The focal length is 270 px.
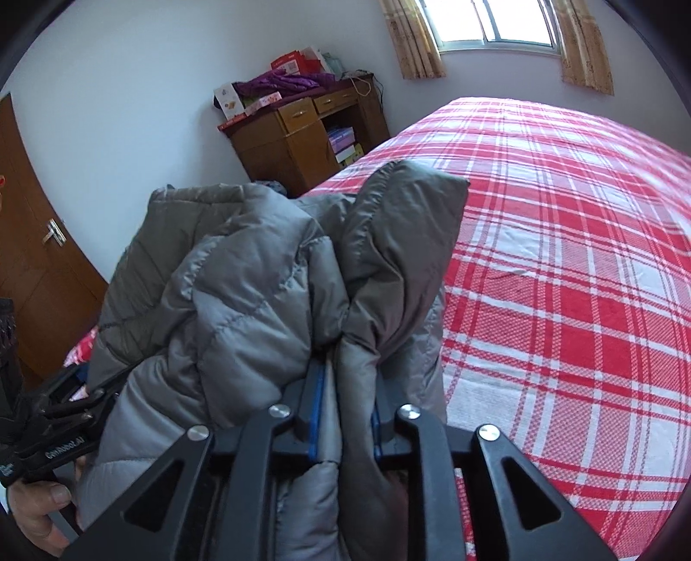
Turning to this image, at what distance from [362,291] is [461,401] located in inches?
3.57

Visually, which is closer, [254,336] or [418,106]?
[254,336]

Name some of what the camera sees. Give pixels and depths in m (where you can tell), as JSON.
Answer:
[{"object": "bed", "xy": [561, 258], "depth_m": 0.165}, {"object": "jacket", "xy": [258, 294], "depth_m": 0.110}, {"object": "brown door", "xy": [34, 241]}]

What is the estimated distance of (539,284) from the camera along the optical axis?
0.161 m

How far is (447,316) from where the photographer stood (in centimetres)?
17.6

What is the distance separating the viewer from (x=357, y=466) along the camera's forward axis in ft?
0.244

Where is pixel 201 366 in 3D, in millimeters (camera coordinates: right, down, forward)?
(-58, 30, 101)

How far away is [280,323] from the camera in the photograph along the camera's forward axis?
0.107 m

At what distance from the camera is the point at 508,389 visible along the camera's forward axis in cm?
12.4

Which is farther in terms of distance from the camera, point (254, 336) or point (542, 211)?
point (542, 211)

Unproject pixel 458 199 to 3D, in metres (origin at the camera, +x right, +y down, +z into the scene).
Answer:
(0.058, -0.046, 0.110)

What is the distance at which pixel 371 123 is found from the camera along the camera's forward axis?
1.697 meters

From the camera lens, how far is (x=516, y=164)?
0.946 feet

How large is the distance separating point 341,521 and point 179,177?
1758mm

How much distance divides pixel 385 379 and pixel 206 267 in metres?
0.097

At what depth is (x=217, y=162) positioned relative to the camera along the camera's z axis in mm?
1459

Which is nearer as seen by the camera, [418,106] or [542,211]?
[542,211]

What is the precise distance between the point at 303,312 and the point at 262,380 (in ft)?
0.108
